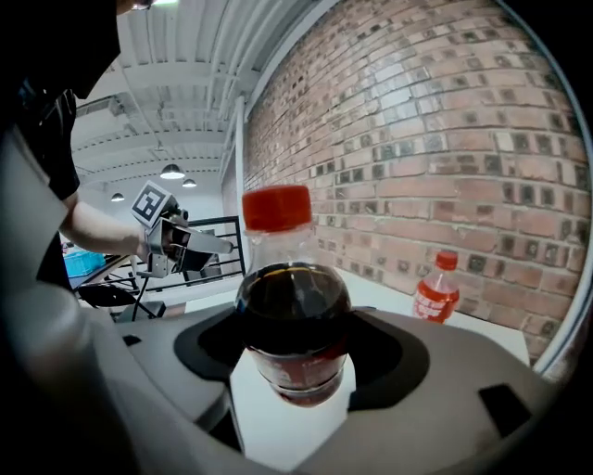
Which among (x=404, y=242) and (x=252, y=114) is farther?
(x=252, y=114)

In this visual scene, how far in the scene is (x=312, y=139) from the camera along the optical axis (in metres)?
0.63

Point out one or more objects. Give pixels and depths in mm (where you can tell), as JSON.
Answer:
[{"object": "cola bottle", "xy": [295, 325], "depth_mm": 72}, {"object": "small red bottle", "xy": [435, 289]}]

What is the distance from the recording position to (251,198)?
0.235 feet

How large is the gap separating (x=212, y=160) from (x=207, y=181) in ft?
2.84

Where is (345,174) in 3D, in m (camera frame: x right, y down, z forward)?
(0.183, -0.233, 0.519)

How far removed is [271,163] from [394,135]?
0.94 metres

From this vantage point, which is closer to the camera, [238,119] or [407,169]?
[407,169]

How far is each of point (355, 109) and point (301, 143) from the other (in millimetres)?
364

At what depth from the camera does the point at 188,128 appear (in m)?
2.09

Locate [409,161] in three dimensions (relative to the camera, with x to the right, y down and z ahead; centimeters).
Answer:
(31.8, -20.7, 31.7)

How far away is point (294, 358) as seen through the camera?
7.3 cm

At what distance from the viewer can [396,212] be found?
379 millimetres

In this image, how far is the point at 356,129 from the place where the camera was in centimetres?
43.2

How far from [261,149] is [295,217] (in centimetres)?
143.0

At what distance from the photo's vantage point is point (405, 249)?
1.205 feet

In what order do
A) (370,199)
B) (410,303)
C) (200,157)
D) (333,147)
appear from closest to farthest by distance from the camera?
(410,303) < (370,199) < (333,147) < (200,157)

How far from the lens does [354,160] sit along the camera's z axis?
47.1 centimetres
